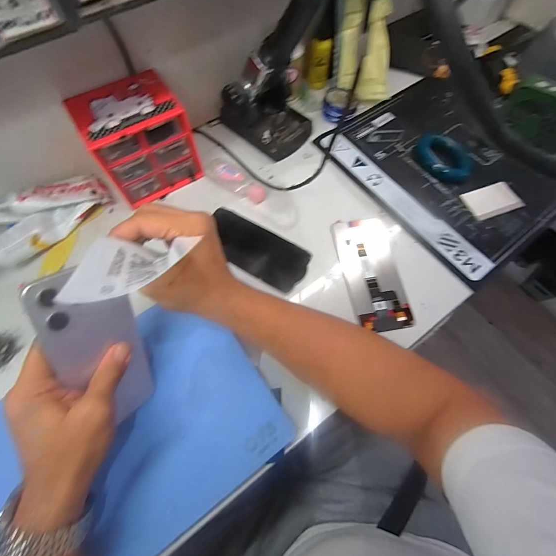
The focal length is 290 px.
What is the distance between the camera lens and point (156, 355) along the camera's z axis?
356 millimetres

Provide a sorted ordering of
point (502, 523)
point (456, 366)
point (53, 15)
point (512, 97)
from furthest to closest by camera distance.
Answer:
point (456, 366), point (512, 97), point (53, 15), point (502, 523)

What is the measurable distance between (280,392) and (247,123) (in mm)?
394

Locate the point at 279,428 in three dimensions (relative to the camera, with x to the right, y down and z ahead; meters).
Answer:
(0.002, 0.161, 0.325)

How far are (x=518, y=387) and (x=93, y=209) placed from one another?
1.345 meters

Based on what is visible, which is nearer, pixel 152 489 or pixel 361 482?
pixel 152 489

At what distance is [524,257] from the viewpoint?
1140mm

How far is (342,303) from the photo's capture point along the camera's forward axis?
38.0cm

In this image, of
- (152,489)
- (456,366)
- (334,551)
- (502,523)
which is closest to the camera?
(502,523)

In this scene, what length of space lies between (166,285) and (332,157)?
0.355m

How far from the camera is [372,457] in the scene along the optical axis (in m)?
0.459

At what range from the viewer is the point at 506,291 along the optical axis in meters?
1.129

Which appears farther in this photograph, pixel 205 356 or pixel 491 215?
pixel 491 215

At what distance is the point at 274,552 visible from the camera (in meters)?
0.415

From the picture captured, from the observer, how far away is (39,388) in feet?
0.761

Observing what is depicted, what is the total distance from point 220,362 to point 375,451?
0.958 feet

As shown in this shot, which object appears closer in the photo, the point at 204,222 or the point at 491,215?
the point at 204,222

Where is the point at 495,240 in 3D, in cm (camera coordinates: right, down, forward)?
(30.7, -5.5, 41.2)

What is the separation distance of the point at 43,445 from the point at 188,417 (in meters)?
0.132

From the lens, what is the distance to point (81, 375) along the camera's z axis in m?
0.260

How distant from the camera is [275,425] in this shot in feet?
1.068

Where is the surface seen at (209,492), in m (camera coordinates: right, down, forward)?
(-0.068, 0.213, 0.304)

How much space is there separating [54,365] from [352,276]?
32.6cm
